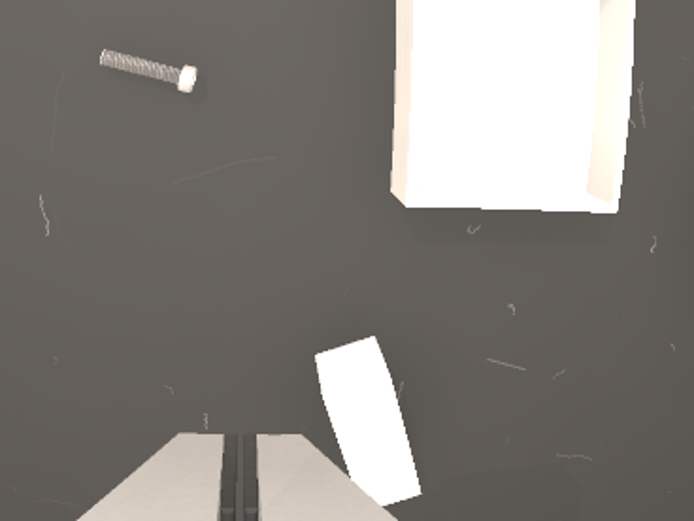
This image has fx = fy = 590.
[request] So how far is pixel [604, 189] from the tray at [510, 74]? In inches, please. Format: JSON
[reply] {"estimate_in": 2.3}
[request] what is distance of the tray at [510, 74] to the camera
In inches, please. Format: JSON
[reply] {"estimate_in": 8.3}
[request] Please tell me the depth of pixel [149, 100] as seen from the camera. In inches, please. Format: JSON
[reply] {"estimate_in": 7.8}
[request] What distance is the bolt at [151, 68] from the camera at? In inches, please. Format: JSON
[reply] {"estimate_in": 7.4}
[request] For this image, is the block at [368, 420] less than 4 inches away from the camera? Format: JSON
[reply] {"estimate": false}
